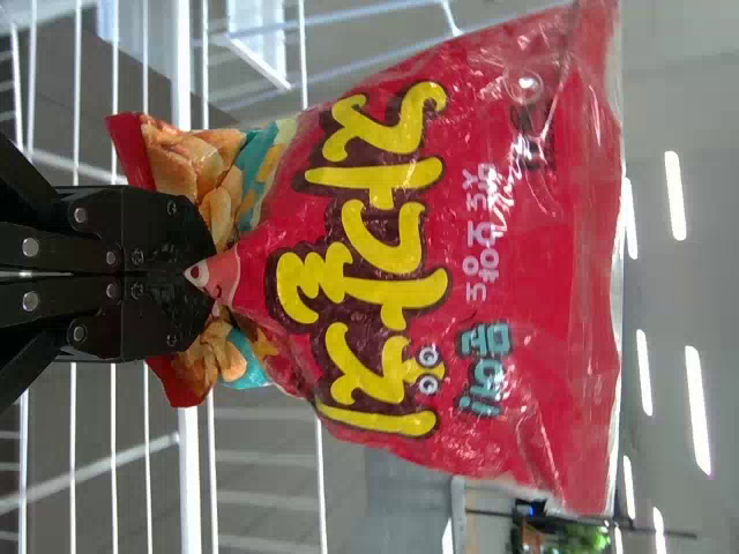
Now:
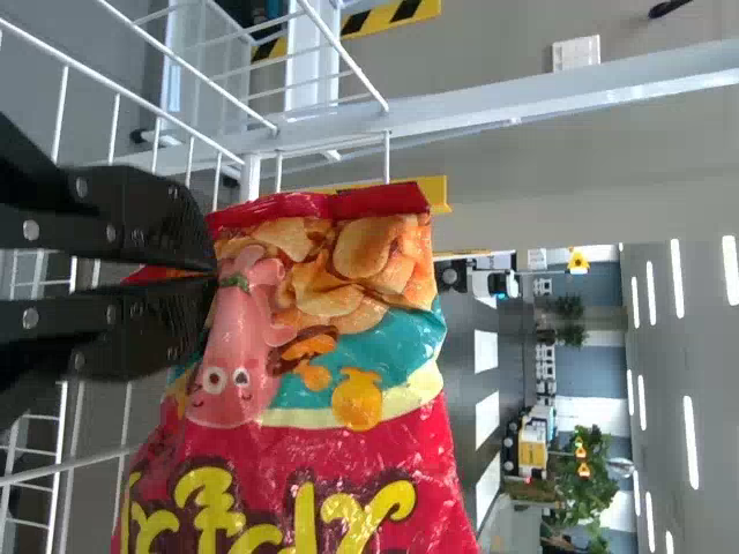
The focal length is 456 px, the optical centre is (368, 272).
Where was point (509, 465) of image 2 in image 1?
hidden
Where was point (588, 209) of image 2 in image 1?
hidden
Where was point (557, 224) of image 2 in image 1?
hidden
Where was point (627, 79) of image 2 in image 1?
out of view
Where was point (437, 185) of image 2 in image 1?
hidden
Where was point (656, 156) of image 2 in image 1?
hidden
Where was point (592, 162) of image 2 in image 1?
hidden
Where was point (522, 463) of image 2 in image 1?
hidden
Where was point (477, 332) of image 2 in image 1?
hidden
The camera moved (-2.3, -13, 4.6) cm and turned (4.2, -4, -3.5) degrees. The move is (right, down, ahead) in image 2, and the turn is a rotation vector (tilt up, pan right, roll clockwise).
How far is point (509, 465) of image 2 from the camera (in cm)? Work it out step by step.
Match in image 1: hidden, so can't triangulate
Depth ≈ 756.5 cm
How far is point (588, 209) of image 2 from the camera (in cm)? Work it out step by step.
Match in image 1: hidden, so can't triangulate
Depth ≈ 135.4 cm
